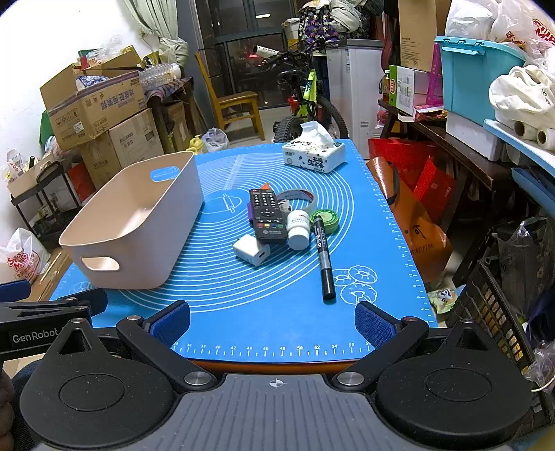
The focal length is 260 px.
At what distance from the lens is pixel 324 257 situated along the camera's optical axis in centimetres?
35.4

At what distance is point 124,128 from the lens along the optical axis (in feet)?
3.256

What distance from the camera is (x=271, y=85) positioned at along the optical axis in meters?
2.900

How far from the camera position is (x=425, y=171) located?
867 mm

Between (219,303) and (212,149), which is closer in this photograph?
(219,303)

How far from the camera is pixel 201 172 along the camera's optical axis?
69.8 centimetres

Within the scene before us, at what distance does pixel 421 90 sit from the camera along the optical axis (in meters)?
0.809

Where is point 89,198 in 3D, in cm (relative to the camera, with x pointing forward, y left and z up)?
(109.8, 98.7, 23.9)

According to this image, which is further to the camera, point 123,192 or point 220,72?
point 220,72

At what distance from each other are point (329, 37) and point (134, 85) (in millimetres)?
1570

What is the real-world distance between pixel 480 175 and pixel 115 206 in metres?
0.924

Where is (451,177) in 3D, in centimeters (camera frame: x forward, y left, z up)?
(75.5, -62.9, 24.0)

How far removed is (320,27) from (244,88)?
1572mm

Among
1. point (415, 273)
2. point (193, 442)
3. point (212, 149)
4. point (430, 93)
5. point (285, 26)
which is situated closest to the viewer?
point (193, 442)

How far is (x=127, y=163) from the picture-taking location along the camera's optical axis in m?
1.056

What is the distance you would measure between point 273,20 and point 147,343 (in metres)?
3.513

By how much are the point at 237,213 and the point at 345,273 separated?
0.830ft

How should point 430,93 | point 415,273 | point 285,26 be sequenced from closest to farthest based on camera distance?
1. point 415,273
2. point 430,93
3. point 285,26

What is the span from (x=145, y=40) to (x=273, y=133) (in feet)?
4.942

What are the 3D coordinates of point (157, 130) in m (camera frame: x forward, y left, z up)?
(1.335, 0.715, 0.682)

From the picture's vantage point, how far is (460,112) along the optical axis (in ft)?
1.982

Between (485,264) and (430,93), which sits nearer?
(485,264)

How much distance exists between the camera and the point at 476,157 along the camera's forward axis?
0.575m
